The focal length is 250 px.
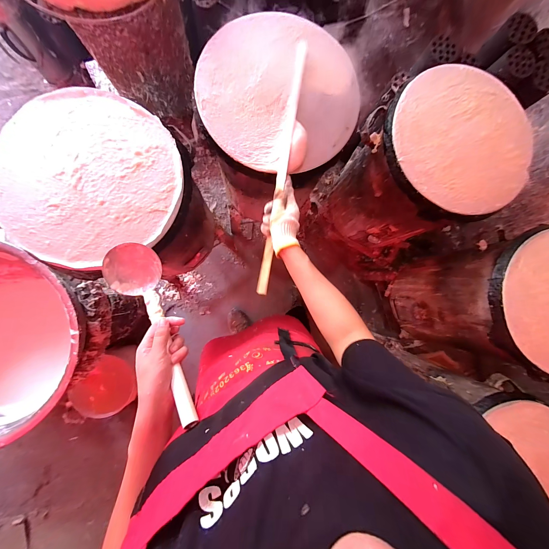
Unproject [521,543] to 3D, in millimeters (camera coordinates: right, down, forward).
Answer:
(135, 148, 135)

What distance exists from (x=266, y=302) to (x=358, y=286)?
1.921 feet

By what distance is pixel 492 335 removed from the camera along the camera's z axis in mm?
659

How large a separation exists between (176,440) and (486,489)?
0.999ft

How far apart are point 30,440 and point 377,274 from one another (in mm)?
2054

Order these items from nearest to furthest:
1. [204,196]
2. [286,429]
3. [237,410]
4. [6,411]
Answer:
[286,429] → [237,410] → [6,411] → [204,196]

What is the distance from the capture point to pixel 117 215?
20.39 inches

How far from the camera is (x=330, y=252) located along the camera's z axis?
5.100 ft

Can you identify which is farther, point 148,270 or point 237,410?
point 148,270

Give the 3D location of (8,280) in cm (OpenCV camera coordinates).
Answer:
(-81.4, 1.9, 75.0)

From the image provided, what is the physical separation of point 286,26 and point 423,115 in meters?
0.382

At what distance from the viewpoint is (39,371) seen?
2.560 feet

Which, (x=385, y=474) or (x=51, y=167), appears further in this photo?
(x=51, y=167)

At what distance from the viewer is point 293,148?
1.774ft

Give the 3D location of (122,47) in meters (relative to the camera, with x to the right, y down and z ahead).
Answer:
(-0.399, -0.596, 0.644)

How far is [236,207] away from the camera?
1.035 metres

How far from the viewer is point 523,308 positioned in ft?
2.036

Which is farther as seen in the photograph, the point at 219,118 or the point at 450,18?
the point at 450,18

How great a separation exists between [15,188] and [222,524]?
27.32 inches

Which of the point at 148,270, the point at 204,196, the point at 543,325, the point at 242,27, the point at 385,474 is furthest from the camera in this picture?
the point at 204,196

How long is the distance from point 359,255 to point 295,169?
3.278 feet

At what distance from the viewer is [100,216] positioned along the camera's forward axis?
20.36 inches

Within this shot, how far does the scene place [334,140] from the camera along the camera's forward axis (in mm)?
579
